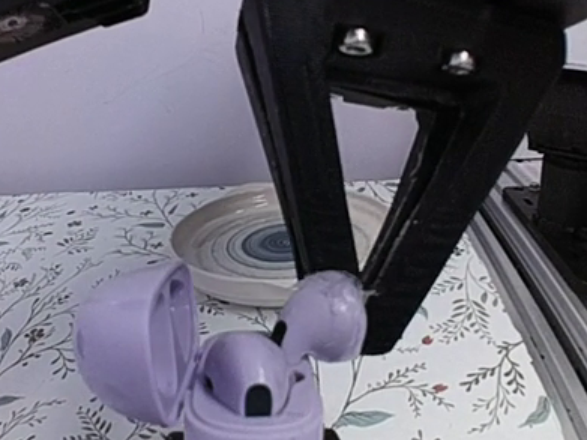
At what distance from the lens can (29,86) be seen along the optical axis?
0.607 metres

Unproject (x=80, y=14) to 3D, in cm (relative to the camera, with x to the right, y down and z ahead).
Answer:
(-4.6, -4.4, 9.8)

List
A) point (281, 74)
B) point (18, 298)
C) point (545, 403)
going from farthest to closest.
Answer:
point (18, 298) > point (545, 403) > point (281, 74)

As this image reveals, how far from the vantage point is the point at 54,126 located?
0.627 metres

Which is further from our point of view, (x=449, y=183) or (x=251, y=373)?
(x=449, y=183)

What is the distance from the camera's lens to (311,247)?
0.329 ft

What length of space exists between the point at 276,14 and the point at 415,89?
3.8 cm

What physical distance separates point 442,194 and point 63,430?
0.236 metres

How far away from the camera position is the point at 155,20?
0.565 metres

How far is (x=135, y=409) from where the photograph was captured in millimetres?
64

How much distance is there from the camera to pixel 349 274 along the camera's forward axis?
9.4cm

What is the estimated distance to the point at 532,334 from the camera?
303 millimetres

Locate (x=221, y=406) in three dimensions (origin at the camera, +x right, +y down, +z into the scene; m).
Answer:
(-0.010, 0.026, 0.067)

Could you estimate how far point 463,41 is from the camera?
3.50 inches

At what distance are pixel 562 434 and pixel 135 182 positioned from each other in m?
0.573

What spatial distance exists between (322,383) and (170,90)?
44.2cm

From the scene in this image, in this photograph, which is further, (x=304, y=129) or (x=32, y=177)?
(x=32, y=177)

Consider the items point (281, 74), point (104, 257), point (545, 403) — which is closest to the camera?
point (281, 74)

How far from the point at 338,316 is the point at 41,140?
66.4 centimetres

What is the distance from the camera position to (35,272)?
16.05 inches

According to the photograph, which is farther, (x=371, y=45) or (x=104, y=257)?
(x=104, y=257)

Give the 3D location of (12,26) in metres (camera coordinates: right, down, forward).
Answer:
(-0.060, -0.042, 0.093)

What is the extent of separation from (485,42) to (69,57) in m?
0.619
